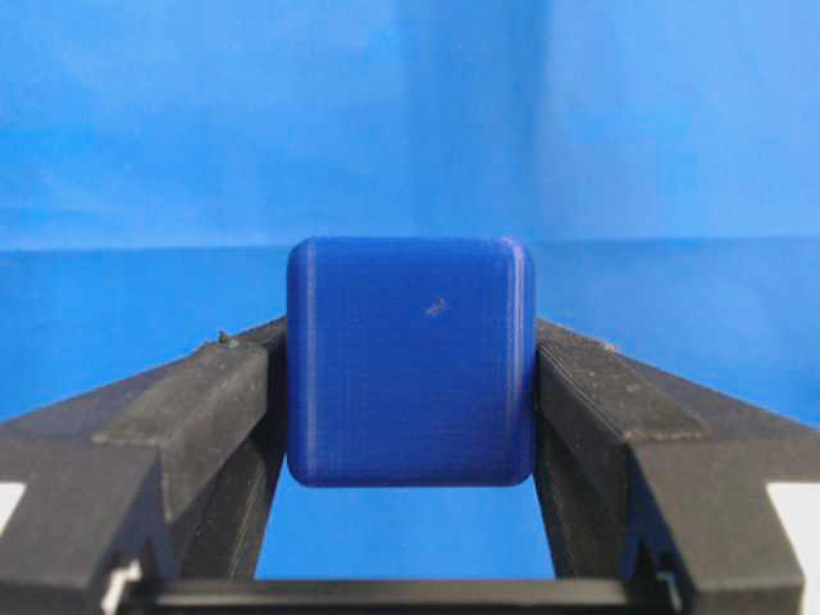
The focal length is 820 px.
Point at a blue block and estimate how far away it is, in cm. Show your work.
Position in the image: (410, 363)
Opposite edges: (411, 238), (411, 486)
Size in pixels = 486 − 238 = 248 px
True size ≈ 4.1 cm
Distance = focal length × true size ÷ size in pixels = 820 × 4.1 ÷ 248 = 13.6 cm
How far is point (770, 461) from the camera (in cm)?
8.9
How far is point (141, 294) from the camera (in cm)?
37.8
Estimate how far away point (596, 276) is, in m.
0.388
